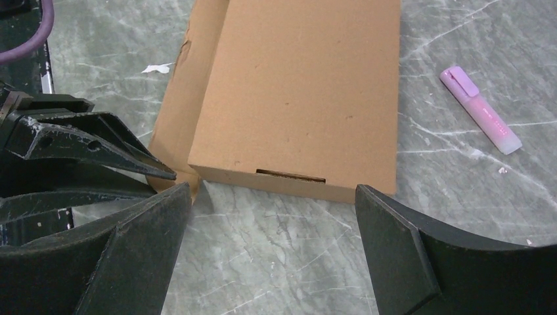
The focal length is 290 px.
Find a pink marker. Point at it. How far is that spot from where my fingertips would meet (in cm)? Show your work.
Where the fingertips would meet: pixel (272, 192), depth ≈ 14.9 cm
Pink marker: pixel (453, 77), depth ≈ 33.0 cm
Ahead = object depth − fingertip depth = 33.0 − 14.9 = 18.1 cm
Right of the fingertips ≈ 20.4 cm
Down from the fingertips ≈ -11.1 cm
Straight-line distance = √(ahead² + right² + down²) = √(18.1² + 20.4² + (-11.1)²) = 29.4 cm
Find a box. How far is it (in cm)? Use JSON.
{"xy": [281, 96], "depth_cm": 26.6}
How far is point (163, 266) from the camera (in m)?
0.116
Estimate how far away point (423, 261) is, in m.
0.077
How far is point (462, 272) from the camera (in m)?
0.061
